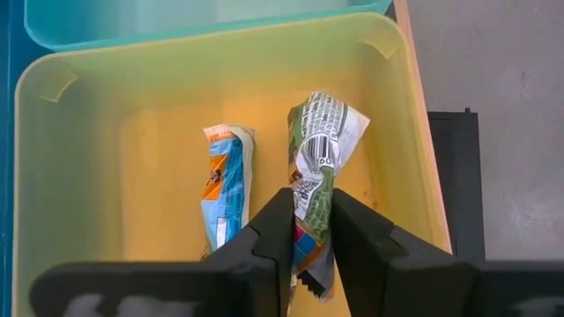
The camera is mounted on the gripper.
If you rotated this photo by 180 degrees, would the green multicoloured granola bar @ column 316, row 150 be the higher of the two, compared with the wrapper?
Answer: No.
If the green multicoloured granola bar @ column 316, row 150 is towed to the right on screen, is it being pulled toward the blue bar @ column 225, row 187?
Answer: No.
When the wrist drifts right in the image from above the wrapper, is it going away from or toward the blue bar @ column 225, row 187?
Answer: Away from.
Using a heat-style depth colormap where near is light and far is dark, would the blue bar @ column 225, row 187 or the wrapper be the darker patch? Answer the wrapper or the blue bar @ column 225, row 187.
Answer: The blue bar.
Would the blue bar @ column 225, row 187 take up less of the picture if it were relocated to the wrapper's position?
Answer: No.
